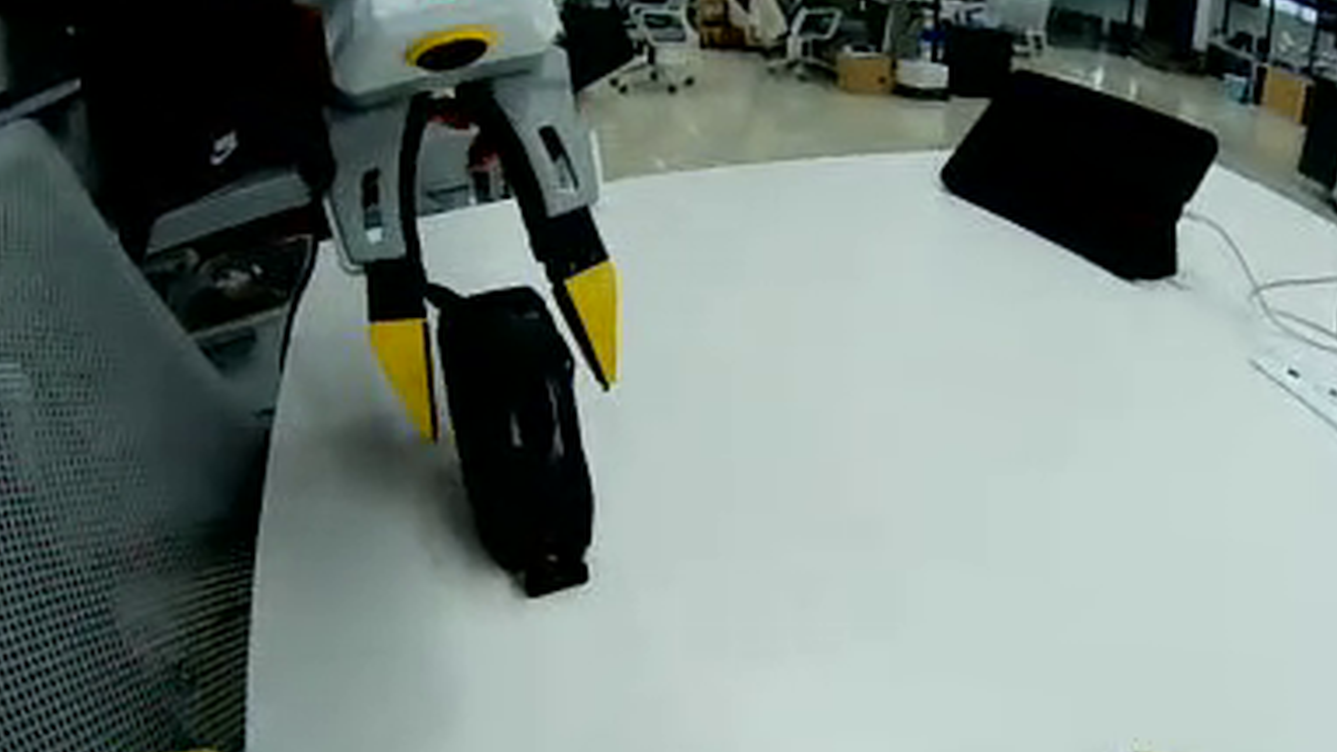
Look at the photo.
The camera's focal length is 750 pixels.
From one end to the other, the tape measure is roughly 0.108 m.
The distance between the lens and the tape measure is 0.247 m.
The real-world width of the tape measure is close to 0.043 m.
